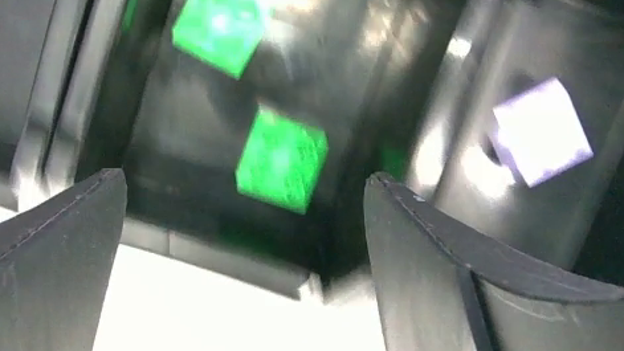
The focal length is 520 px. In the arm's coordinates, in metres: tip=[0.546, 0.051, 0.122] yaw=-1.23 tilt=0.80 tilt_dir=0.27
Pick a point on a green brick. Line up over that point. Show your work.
Green brick: pixel (284, 155)
Going straight down, the gripper lands at: (234, 143)
Error right in the image: about 0.020 m
Error up in the image: about -0.003 m
Image right, in the arm's axes = (cos(yaw), sin(yaw)) = (cos(-1.23), sin(-1.23)) = (0.334, -0.942)
Image up, in the arm's axes = (-sin(yaw), cos(yaw)) = (0.942, 0.334)
Move = error right * image right + error up * image up = 0.020 * (0.334, -0.942) + (-0.003) * (0.942, 0.334) = (0.004, -0.020) m
Goal = tip + move = (0.546, 0.051) + (0.004, -0.020) = (0.550, 0.031) m
Distance to move = sqrt(0.004^2 + (-0.020)^2) = 0.02040 m
Lined up before moving (within 0.02 m)? 0.02040 >= 0.02, so no
